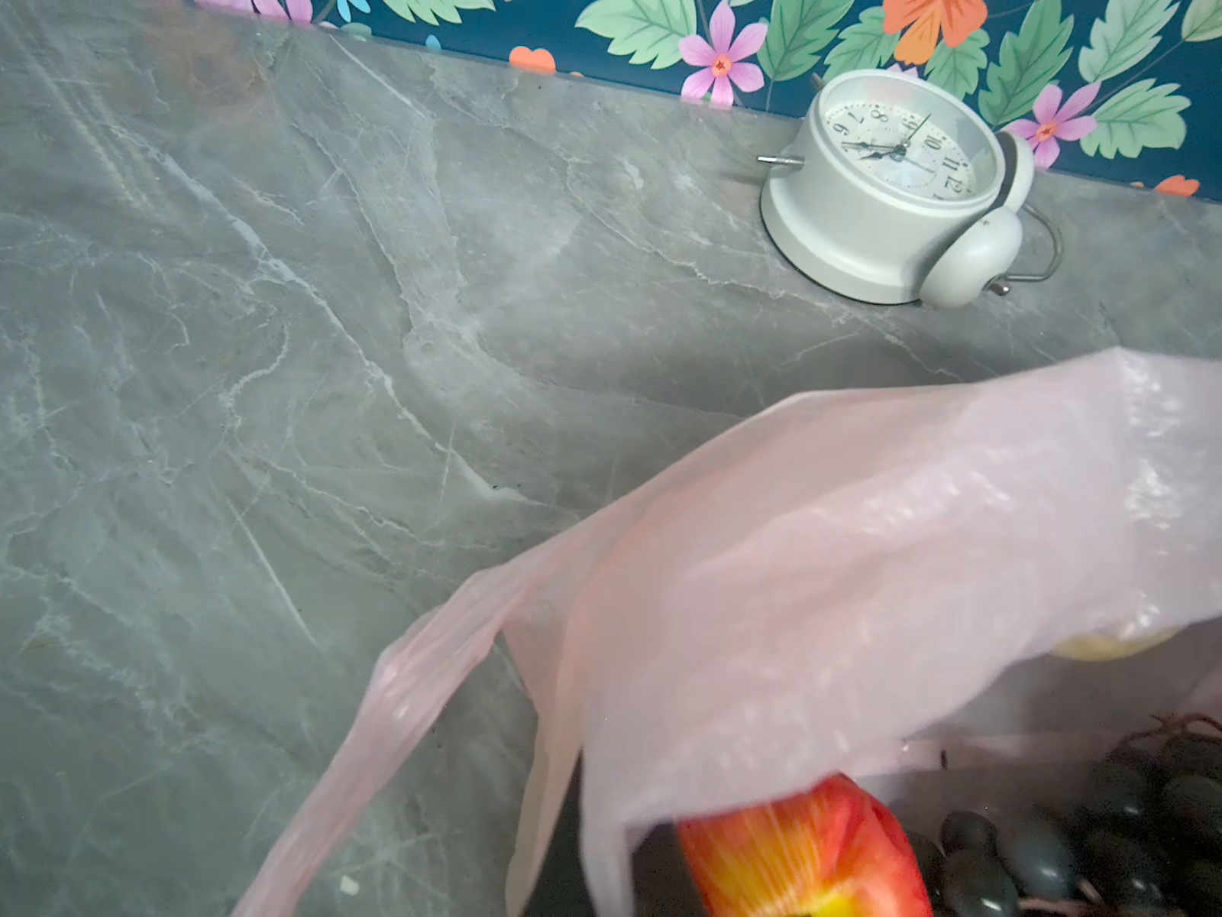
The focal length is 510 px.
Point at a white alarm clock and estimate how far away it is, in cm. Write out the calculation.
Pixel: (893, 196)
Edge pixels: (859, 71), (936, 305)
Size in pixels = √((936 − 859)² + (305 − 71)²) = 246 px
Actual size ≈ 12.6 cm
Distance from the camera = focal length × actual size / size in pixels = 510 × 12.6 / 246 = 26.1 cm
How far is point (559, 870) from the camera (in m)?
0.064
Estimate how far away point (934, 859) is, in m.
0.163
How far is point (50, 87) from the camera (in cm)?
27.0
